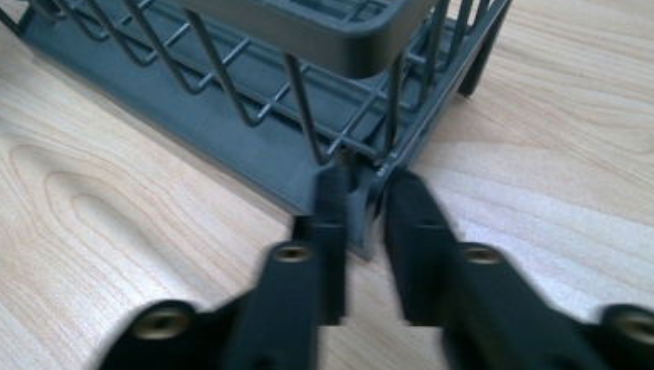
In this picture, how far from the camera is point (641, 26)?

Approximately 17.7 cm.

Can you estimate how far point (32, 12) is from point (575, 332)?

Approximately 27.9 cm.

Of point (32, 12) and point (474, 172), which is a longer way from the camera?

Point (32, 12).

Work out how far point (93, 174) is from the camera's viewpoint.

Approximately 17.5 cm.

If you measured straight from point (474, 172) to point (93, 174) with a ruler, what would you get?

Approximately 17.5 cm.

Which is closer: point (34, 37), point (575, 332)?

Point (575, 332).

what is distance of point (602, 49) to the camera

Approximately 17.4 cm.

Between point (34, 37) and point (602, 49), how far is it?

Approximately 29.7 cm.

